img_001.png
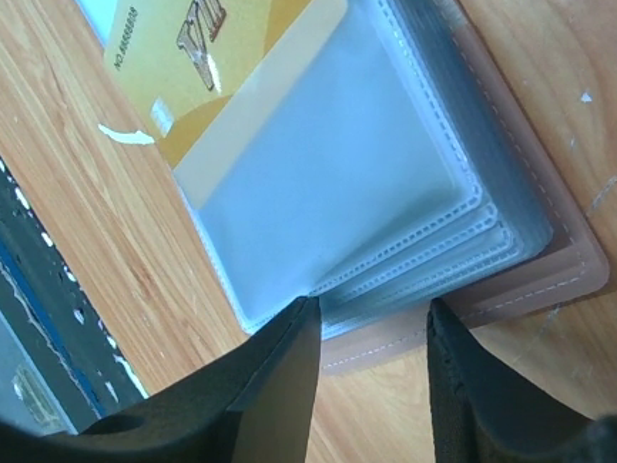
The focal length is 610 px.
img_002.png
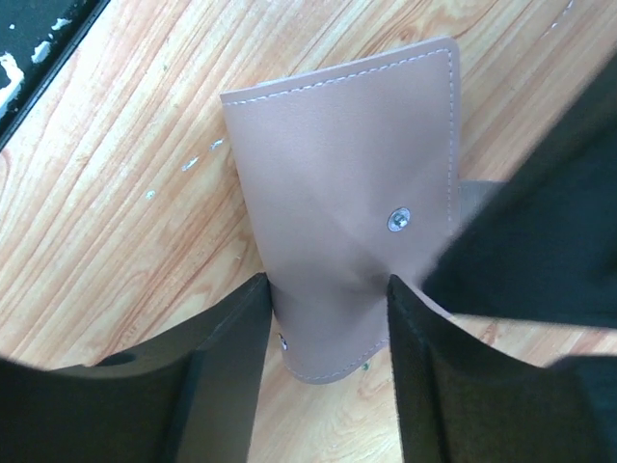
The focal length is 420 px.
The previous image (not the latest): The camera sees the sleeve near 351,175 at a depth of 12.7 centimetres.
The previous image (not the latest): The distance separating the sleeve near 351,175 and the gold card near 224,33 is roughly 4.5 centimetres.
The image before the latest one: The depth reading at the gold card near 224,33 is 14.1 centimetres.
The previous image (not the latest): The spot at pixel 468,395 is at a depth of 8.3 centimetres.
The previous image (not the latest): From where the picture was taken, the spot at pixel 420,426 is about 17.4 centimetres away.
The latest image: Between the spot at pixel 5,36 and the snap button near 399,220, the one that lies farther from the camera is the snap button near 399,220.
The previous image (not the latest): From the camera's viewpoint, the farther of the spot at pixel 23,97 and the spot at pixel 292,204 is the spot at pixel 23,97.
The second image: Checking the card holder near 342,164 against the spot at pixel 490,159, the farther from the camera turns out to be the spot at pixel 490,159.
